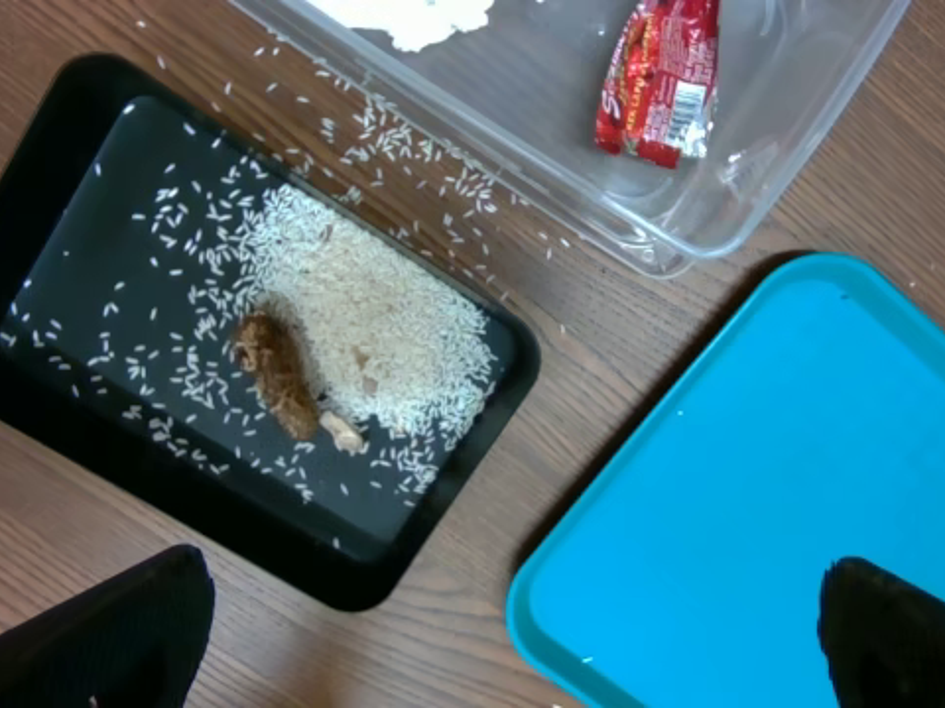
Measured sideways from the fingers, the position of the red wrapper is 7.1 cm right.
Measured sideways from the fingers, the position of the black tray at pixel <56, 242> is 25.0 cm left.
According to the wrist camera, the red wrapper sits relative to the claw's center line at 6.3 cm up.
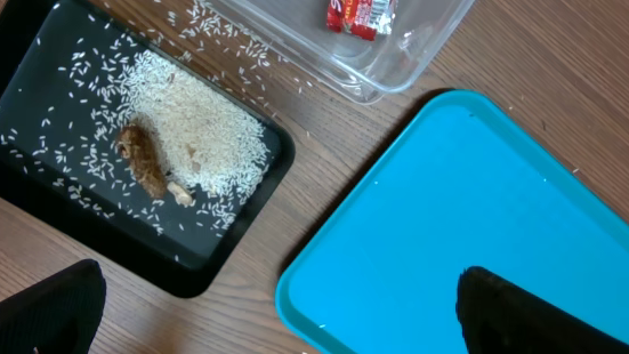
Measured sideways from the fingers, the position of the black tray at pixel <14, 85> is 25.0 cm left.
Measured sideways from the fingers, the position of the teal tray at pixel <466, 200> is 19.0 cm right.
